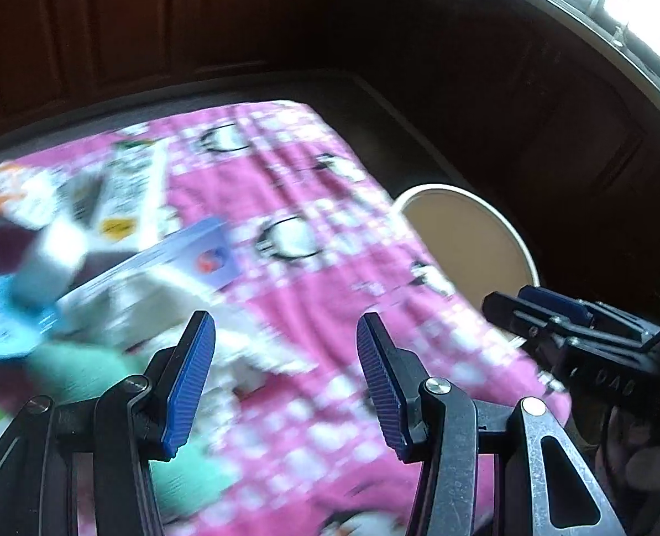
**Question:** How far into the scene is the spot at (495, 383), counting from the camera? A rough figure will do. Don't use digits.
**Answer:** two hundred seventeen millimetres

**Question:** The spot at (183, 90) is how far from the spot at (158, 247)? A rough figure will do. Don't use digits.
**Answer:** one thousand two hundred sixteen millimetres

**Question:** If I'm looking through this camera, how far away is the spot at (217, 3)? A rough figure will do. Don't use digits.
**Answer:** eight hundred sixty-four millimetres

**Question:** What is the depth value of the spot at (183, 90)? A rough figure will do. Don't use digits.
**Answer:** one thousand one hundred three millimetres

